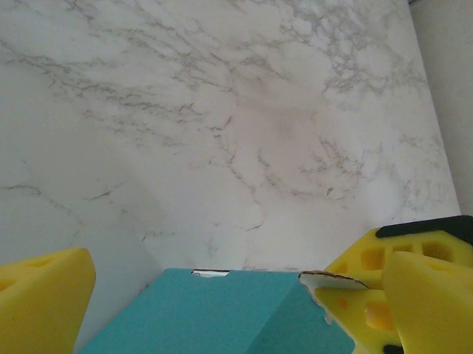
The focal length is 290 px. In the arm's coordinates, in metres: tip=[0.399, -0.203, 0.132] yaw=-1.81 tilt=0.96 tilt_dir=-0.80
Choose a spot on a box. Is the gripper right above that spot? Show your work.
Box: pixel (193, 311)
Going straight down, the gripper lands at: (127, 256)
Error right in the picture ≈ 0.012 m
Error up in the picture ≈ -0.024 m
Picture right, in the arm's axes = (cos(yaw), sin(yaw)) = (cos(-1.81), sin(-1.81)) = (-0.237, -0.972)
Picture up, in the arm's axes = (-sin(yaw), cos(yaw)) = (0.972, -0.237)
Move = error right × picture right + error up × picture up = 0.012 × (-0.237, -0.972) + (-0.024) × (0.972, -0.237) = (-0.026, -0.006) m
New position = tip + move = (0.399, -0.203) + (-0.026, -0.006) = (0.373, -0.209) m
Distance to move = √((-0.026)² + (-0.006)²) = 0.027 m
Lined up (within 0.02 m)? 0.027 ≥ 0.02, so no
